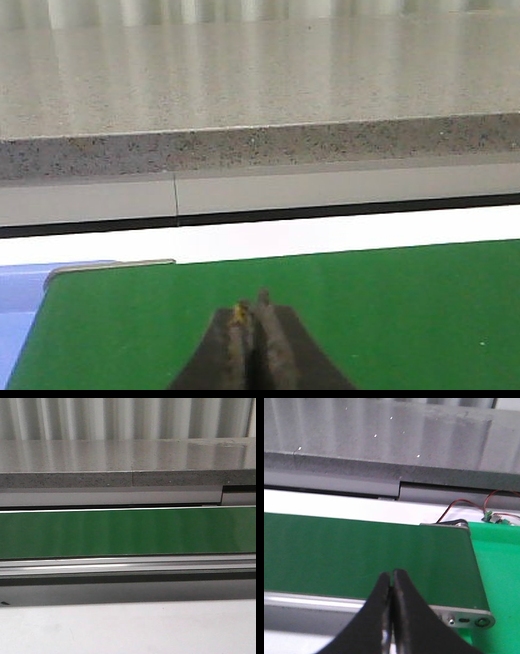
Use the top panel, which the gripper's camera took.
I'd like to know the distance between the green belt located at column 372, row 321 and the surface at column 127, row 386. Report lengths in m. 0.129m
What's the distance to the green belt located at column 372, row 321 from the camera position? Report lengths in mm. 322mm
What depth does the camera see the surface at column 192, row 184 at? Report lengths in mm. 565mm
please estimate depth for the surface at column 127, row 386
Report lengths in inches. 11.2in
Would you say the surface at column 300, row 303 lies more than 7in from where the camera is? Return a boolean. True
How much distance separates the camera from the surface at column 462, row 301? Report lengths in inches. 13.2in
